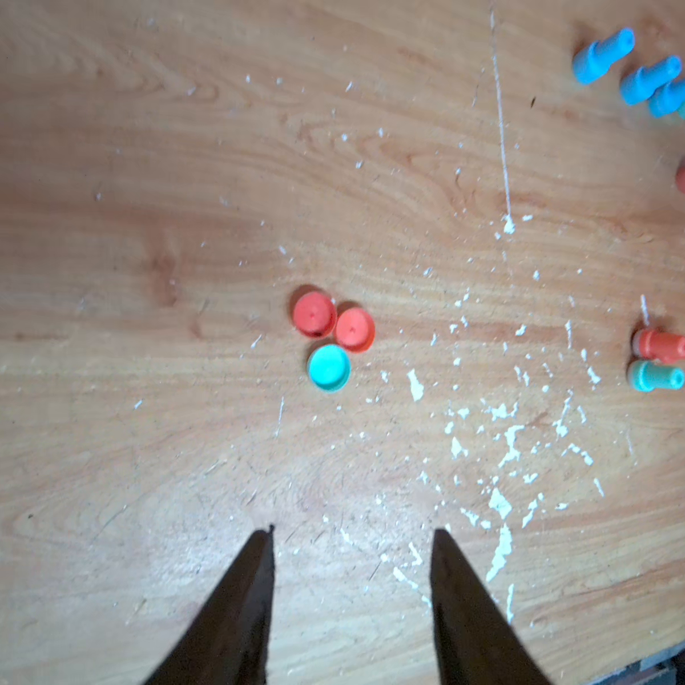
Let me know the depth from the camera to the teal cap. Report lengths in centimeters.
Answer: 23.4
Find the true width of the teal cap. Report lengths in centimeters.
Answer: 2.6
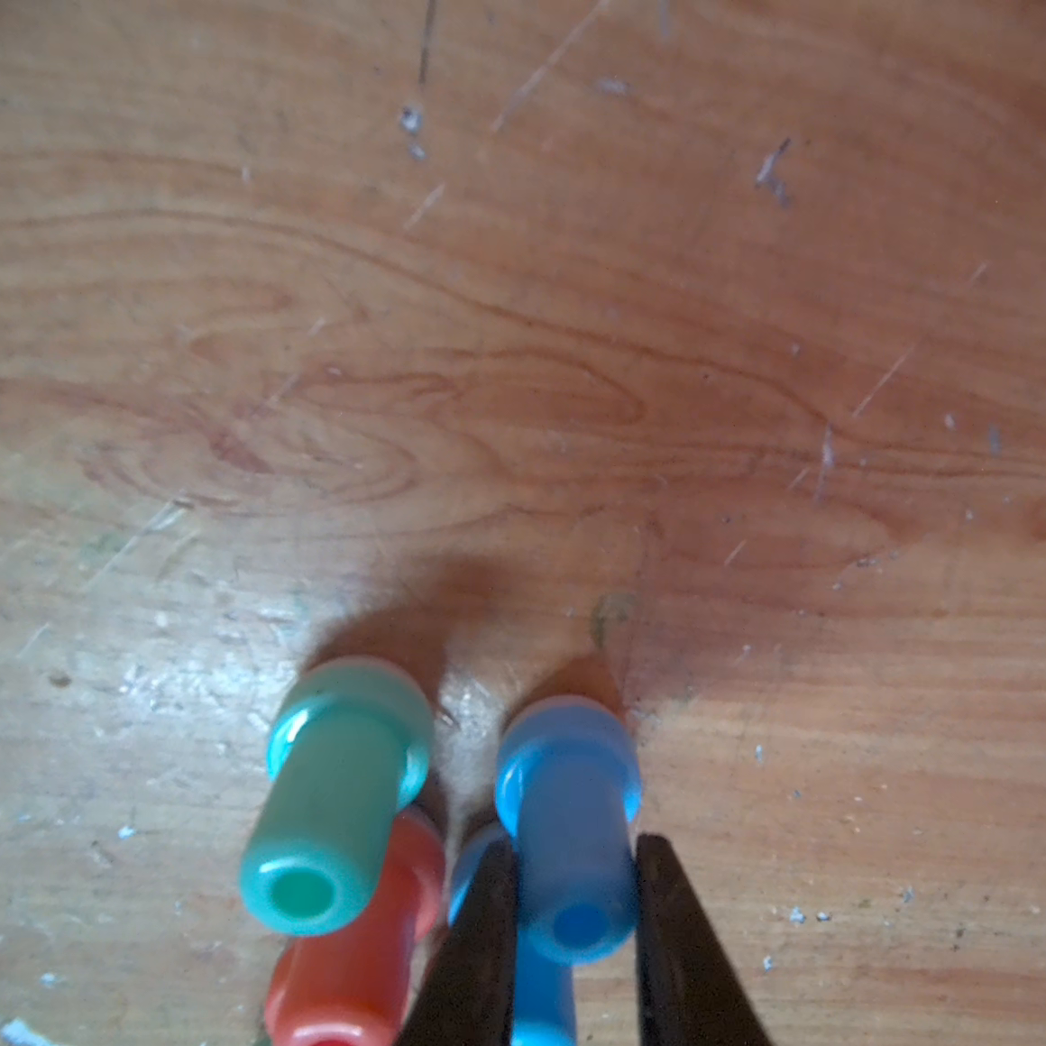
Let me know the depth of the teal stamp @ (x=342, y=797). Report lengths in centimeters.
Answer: 8.3
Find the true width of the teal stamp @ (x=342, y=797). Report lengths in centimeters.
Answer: 1.9
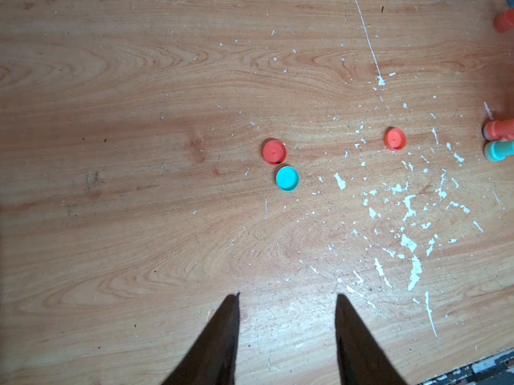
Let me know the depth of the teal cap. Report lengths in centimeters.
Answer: 25.2
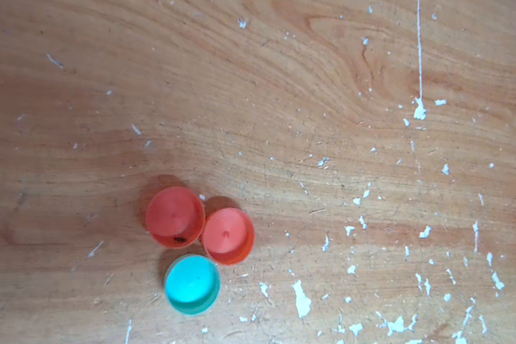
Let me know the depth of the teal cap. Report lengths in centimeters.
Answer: 15.3
